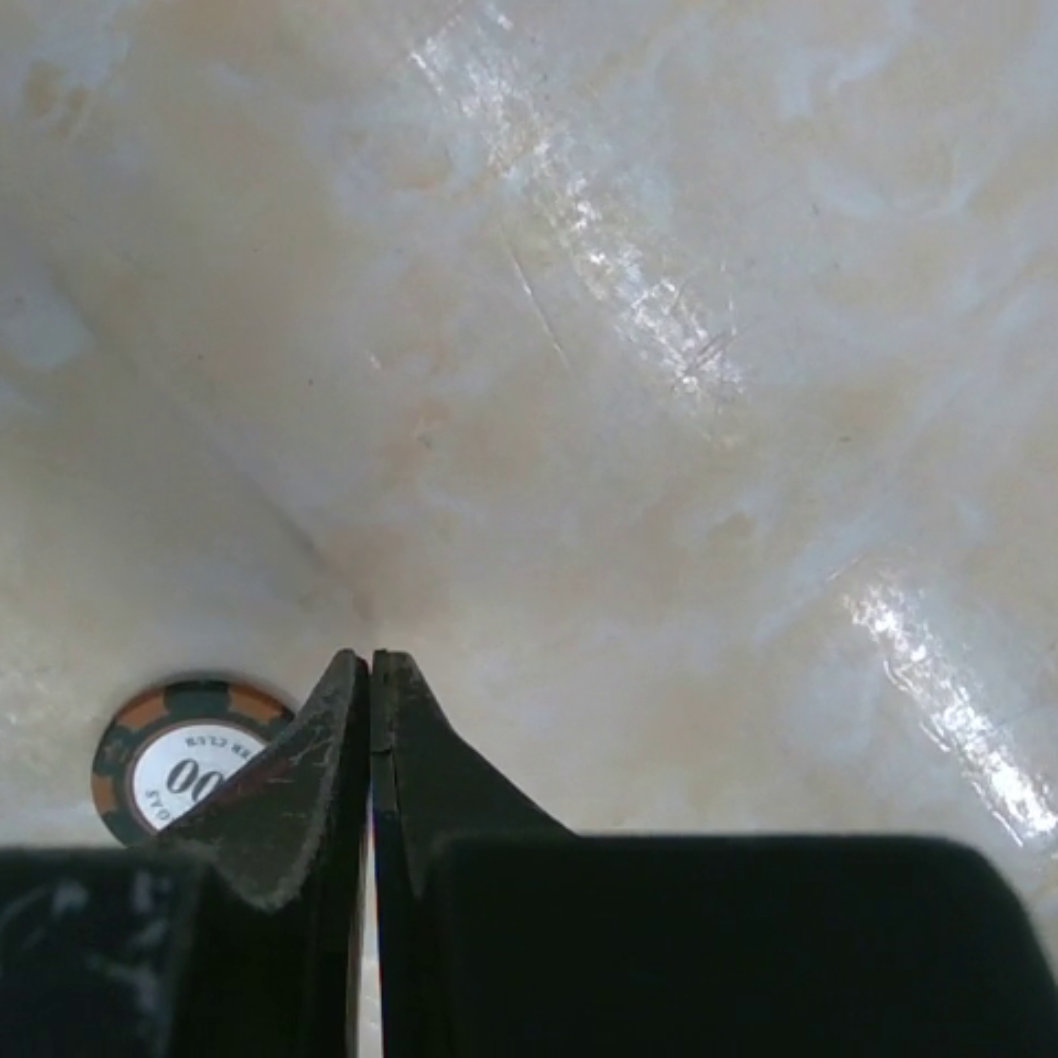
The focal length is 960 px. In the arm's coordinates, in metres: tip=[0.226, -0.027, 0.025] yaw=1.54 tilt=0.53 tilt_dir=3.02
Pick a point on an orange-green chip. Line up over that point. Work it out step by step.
Orange-green chip: pixel (184, 761)
Going straight down, the gripper lands at: (373, 631)
Error right in the picture ~ -0.033 m
Error up in the picture ~ -0.024 m
Picture right, in the arm's axes = (cos(yaw), sin(yaw)) = (cos(1.54), sin(1.54)) = (0.031, 1.000)
Picture up, in the arm's axes = (-sin(yaw), cos(yaw)) = (-1.000, 0.031)
Move = error right * picture right + error up * picture up = -0.033 * (0.031, 1.000) + (-0.024) * (-1.000, 0.031) = (0.023, -0.034) m
Goal = tip + move = (0.226, -0.027) + (0.023, -0.034) = (0.249, -0.061) m
Distance to move = sqrt(0.023**2 + (-0.034)**2) = 0.041 m
Lined up to begin with (within 0.02 m)? 0.041 >= 0.02, so no
